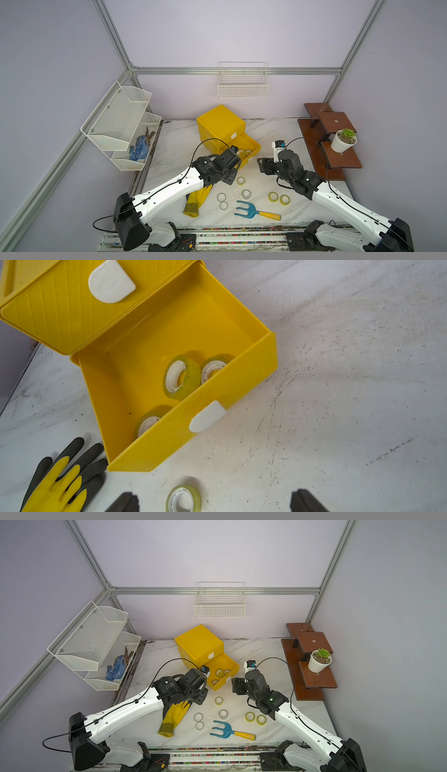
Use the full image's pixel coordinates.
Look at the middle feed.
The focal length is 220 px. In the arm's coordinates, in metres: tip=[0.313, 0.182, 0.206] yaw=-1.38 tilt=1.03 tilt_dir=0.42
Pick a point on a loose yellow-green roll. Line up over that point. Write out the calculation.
Loose yellow-green roll: pixel (183, 504)
Spot straight below the gripper: (270, 510)
Error right in the image ≈ -0.111 m
Error up in the image ≈ 0.006 m
Image right, in the arm's axes = (cos(yaw), sin(yaw)) = (cos(-1.38), sin(-1.38)) = (0.190, -0.982)
Image up, in the arm's axes = (-sin(yaw), cos(yaw)) = (0.982, 0.190)
Move = error right * image right + error up * image up = -0.111 * (0.190, -0.982) + 0.006 * (0.982, 0.190) = (-0.015, 0.110) m
New position = tip + move = (0.313, 0.182) + (-0.015, 0.110) = (0.298, 0.292) m
Distance to move = sqrt((-0.015)^2 + 0.110^2) = 0.111 m
Lined up before the move (within 0.02 m)? 0.111 >= 0.02, so no
